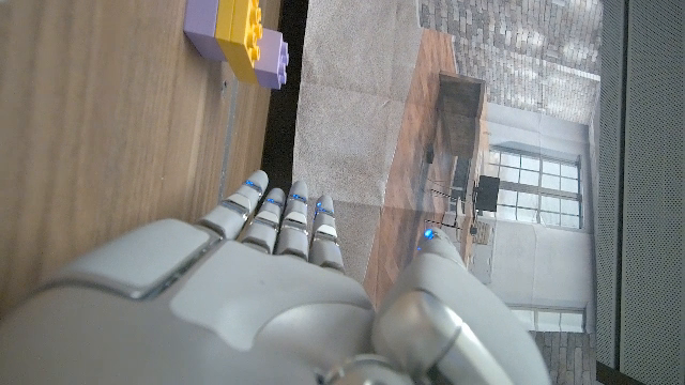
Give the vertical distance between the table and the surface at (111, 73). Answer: 0.0 cm
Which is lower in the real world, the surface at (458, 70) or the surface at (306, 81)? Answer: the surface at (306, 81)
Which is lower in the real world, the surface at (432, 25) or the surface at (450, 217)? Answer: the surface at (432, 25)
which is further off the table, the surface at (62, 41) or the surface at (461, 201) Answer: the surface at (461, 201)
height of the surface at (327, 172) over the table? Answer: 14.0 cm
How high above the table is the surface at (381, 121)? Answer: 24.4 cm
